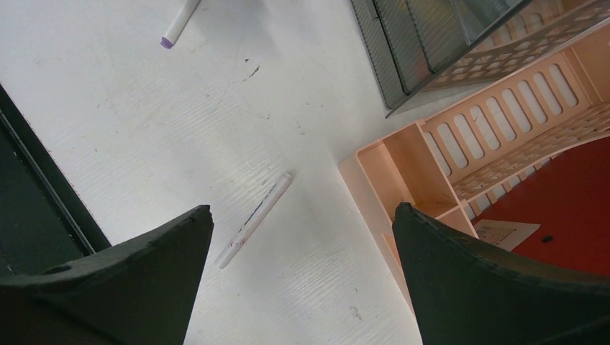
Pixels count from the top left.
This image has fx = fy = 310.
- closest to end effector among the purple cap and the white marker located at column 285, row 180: The white marker.
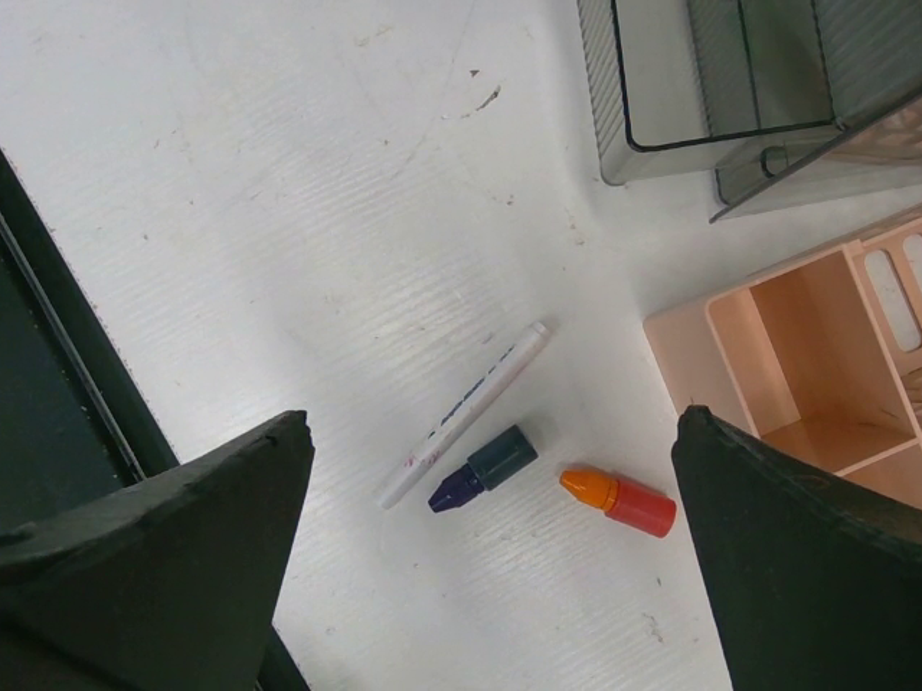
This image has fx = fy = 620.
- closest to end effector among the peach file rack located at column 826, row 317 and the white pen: The white pen.
